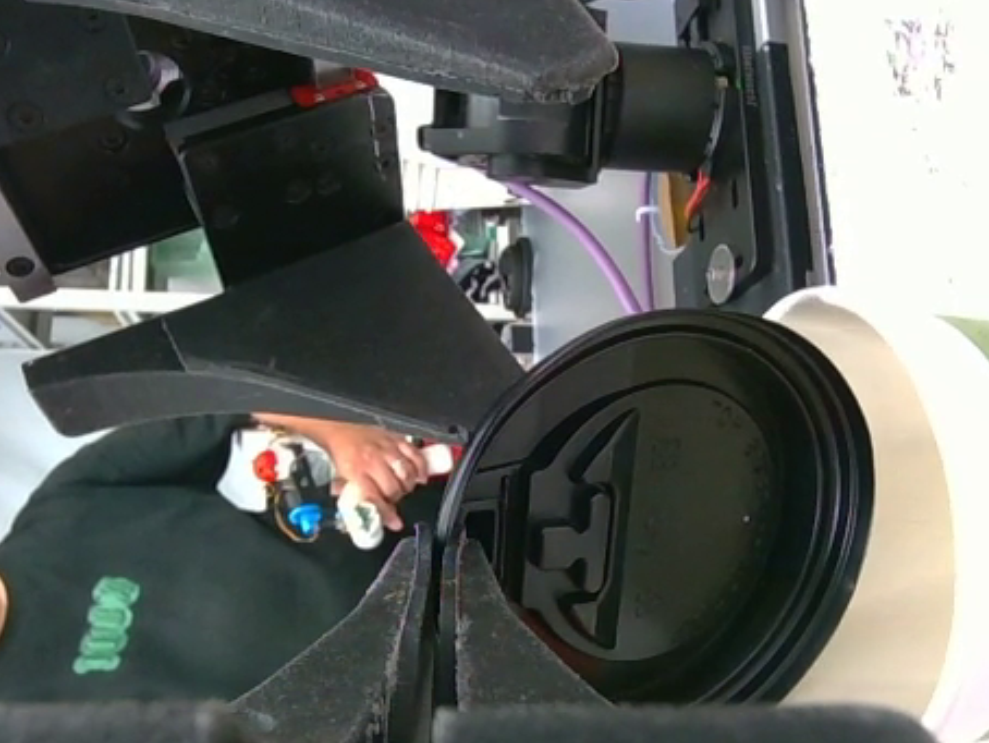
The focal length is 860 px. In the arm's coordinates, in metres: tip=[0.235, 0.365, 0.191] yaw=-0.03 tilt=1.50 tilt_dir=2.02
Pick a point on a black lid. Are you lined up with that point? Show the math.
Black lid: pixel (661, 493)
Spot straight below the gripper: (561, 551)
Error right in the picture ≈ 0.000 m
Error up in the picture ≈ 0.011 m
Picture right, in the arm's axes = (cos(yaw), sin(yaw)) = (cos(-0.03), sin(-0.03)) = (1.000, -0.030)
Picture up, in the arm's axes = (-sin(yaw), cos(yaw)) = (0.030, 1.000)
Move = error right × picture right + error up × picture up = 0.000 × (1.000, -0.030) + 0.011 × (0.030, 1.000) = (0.000, 0.011) m
Goal = tip + move = (0.235, 0.365) + (0.000, 0.011) = (0.235, 0.376) m
Distance to move = √(0.000² + 0.011²) = 0.011 m
Lined up (within 0.02 m)? 0.011 < 0.02, so yes
